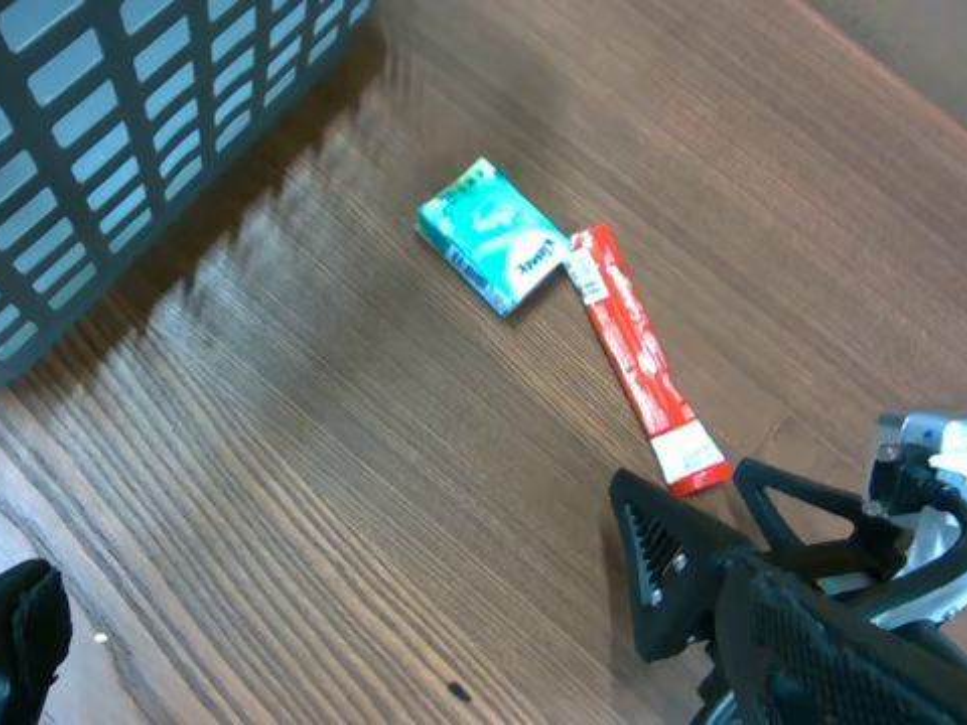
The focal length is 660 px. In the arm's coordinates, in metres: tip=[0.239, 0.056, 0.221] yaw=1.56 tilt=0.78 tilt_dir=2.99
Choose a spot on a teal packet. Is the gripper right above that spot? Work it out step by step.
Teal packet: pixel (484, 228)
Where the gripper would land: (322, 583)
Offset right in the picture ~ 0.078 m
Offset up in the picture ~ 0.181 m
Picture right, in the arm's axes = (cos(yaw), sin(yaw)) = (cos(1.56), sin(1.56)) = (0.011, 1.000)
Picture up, in the arm's axes = (-sin(yaw), cos(yaw)) = (-1.000, 0.011)
Move = offset right * picture right + offset up * picture up = 0.078 * (0.011, 1.000) + 0.181 * (-1.000, 0.011) = (-0.180, 0.080) m
Goal = tip + move = (0.239, 0.056) + (-0.180, 0.080) = (0.059, 0.136) m
Length of the move = sqrt((-0.180)**2 + 0.080**2) = 0.197 m
Lined up (within 0.02 m)? 0.197 >= 0.02, so no
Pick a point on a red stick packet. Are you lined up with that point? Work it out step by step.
Red stick packet: pixel (696, 466)
Where the gripper would land: (322, 583)
Offset right in the picture ~ 0.195 m
Offset up in the picture ~ 0.060 m
Picture right, in the arm's axes = (cos(yaw), sin(yaw)) = (cos(1.56), sin(1.56)) = (0.011, 1.000)
Picture up, in the arm's axes = (-sin(yaw), cos(yaw)) = (-1.000, 0.011)
Move = offset right * picture right + offset up * picture up = 0.195 * (0.011, 1.000) + 0.060 * (-1.000, 0.011) = (-0.058, 0.196) m
Goal = tip + move = (0.239, 0.056) + (-0.058, 0.196) = (0.181, 0.252) m
Length of the move = sqrt((-0.058)**2 + 0.196**2) = 0.204 m
Lined up (within 0.02 m)? 0.204 >= 0.02, so no
